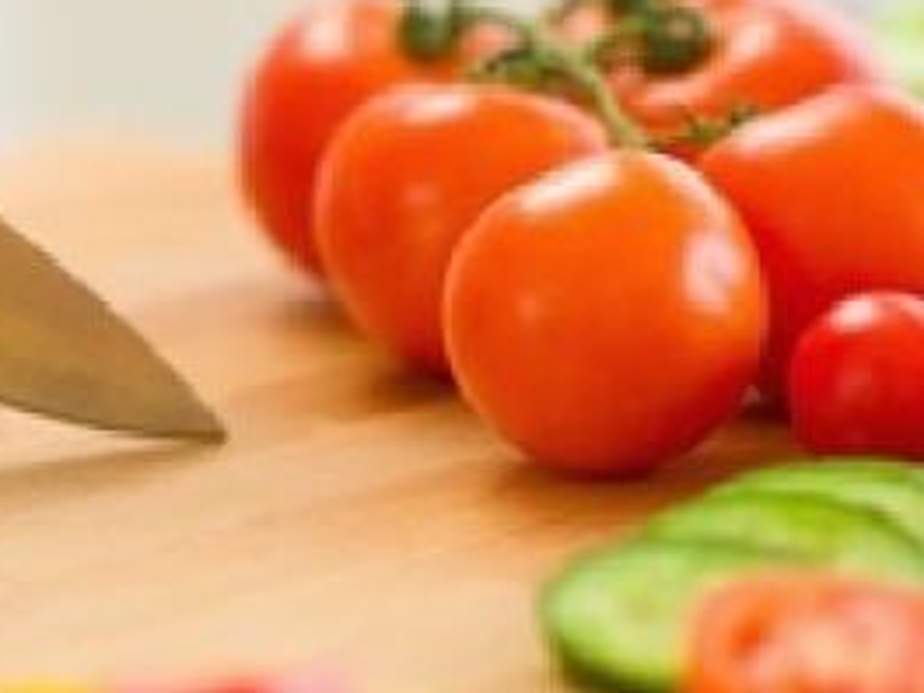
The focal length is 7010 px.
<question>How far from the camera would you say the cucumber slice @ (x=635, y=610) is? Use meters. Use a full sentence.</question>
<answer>The camera sees the cucumber slice @ (x=635, y=610) at a depth of 1.3 meters.</answer>
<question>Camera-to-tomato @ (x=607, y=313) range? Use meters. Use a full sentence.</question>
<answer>The depth at the tomato @ (x=607, y=313) is 1.4 meters.</answer>
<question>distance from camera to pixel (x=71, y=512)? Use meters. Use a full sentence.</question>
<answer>Seen from the camera, pixel (x=71, y=512) lies at a depth of 1.4 meters.</answer>
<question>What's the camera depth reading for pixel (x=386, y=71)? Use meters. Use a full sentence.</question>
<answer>The z-distance from the camera to pixel (x=386, y=71) is 1.5 meters.</answer>
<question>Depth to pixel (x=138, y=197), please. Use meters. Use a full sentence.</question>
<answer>The camera sees pixel (x=138, y=197) at a depth of 1.6 meters.</answer>
